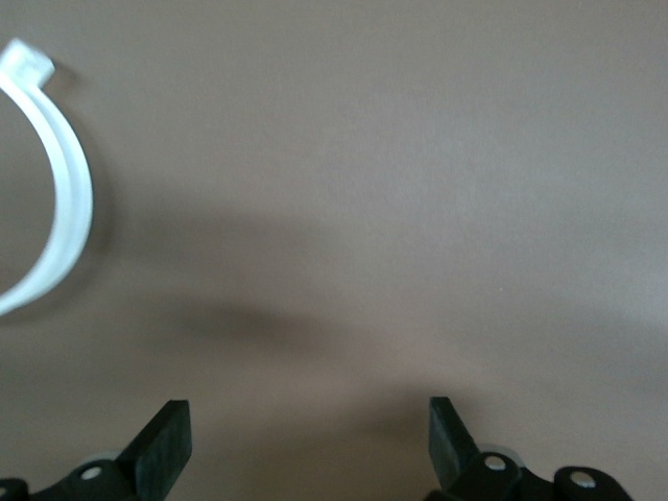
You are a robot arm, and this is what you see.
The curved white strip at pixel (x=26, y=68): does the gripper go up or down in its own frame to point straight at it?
up
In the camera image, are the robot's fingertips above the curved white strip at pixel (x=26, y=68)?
no
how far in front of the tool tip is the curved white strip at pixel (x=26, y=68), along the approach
about 7.1 centimetres
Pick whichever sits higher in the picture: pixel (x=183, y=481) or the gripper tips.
the gripper tips
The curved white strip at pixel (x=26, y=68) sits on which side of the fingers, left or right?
left
